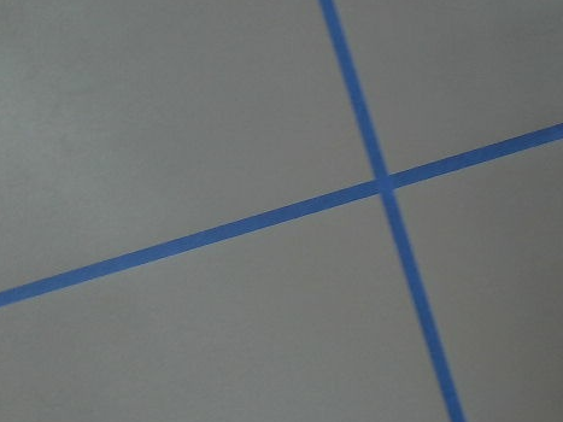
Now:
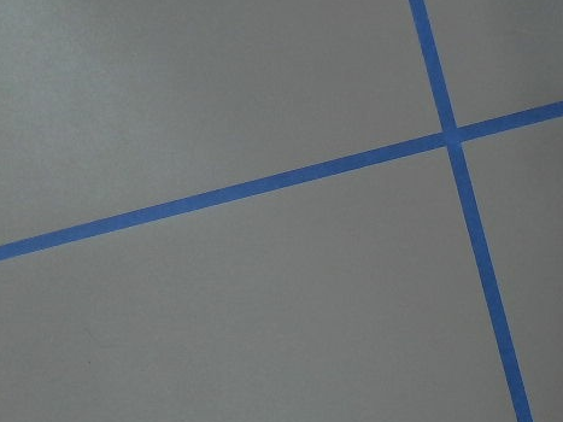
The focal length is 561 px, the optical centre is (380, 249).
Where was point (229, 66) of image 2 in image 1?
[162, 122]
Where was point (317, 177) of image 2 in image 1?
[253, 229]
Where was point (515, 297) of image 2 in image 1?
[453, 340]
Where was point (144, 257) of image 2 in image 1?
[85, 315]
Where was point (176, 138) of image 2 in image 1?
[112, 195]
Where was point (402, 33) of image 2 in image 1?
[331, 82]
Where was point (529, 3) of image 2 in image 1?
[457, 47]
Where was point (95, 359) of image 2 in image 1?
[42, 419]
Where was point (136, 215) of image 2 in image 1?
[76, 273]
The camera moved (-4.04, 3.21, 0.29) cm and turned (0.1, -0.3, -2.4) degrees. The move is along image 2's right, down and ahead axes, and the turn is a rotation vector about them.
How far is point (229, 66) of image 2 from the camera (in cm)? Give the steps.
Match in image 1: (162, 122)
Lens distortion: small
Corrected for the turn = (162, 122) rotated by (-0.1, 0.3, 2.4) degrees = (171, 114)
Disparity in x = 171 − 229 = -58 px
Pixels from centre = 171 − 380 = -209 px
Depth = (focal length × move right − pixels from centre × move ahead) / disparity = (561 × (-4.04) − (-209) × 0.29) / (-58) = (-2266.44 − (-60.61)) / (-58) = -2205.83 / (-58) = 38.0 cm
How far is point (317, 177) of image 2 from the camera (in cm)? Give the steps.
Match in image 1: (253, 229)
Lens distortion: small
Corrected for the turn = (253, 229) rotated by (-0.1, 0.3, 2.4) degrees = (257, 225)
Disparity in x = 257 − 317 = -60 px
Pixels from centre = 257 − 380 = -123 px
Depth = (focal length × move right − pixels from centre × move ahead) / disparity = (561 × (-4.04) − (-123) × 0.29) / (-60) = (-2266.44 − (-35.67)) / (-60) = -2230.77 / (-60) = 37.2 cm
